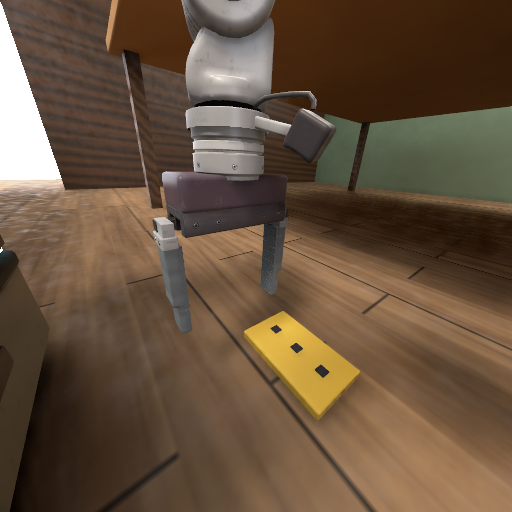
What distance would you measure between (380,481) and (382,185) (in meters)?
3.252

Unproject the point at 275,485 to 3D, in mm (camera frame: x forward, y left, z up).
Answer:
(181, -18, -206)

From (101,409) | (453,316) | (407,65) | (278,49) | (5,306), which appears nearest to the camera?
(5,306)

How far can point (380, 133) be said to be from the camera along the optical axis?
2639 mm

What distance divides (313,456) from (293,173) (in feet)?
11.232

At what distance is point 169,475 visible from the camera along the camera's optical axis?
185 mm

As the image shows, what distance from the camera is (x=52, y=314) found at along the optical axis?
14.44 inches

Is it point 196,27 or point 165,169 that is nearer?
point 196,27

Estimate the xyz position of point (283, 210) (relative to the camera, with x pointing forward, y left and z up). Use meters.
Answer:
(0.219, -0.030, 0.049)

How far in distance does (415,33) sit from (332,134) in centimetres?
105.4

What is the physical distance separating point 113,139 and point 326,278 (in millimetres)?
2223

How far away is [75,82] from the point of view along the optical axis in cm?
155.2

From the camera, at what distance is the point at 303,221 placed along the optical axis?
3.399 ft

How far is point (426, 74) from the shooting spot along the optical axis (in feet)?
3.337

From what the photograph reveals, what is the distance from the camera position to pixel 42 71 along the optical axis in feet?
4.734

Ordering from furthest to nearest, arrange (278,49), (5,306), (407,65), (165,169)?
(165,169) > (407,65) > (278,49) > (5,306)

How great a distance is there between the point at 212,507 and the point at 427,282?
1.995 feet

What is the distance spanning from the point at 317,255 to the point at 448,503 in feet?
1.714

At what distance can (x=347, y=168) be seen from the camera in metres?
3.079

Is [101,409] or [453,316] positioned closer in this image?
[101,409]

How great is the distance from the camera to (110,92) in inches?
66.26

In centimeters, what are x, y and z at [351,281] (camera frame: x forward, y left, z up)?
(50.9, -24.1, -6.4)

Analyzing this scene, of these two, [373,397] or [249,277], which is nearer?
[373,397]
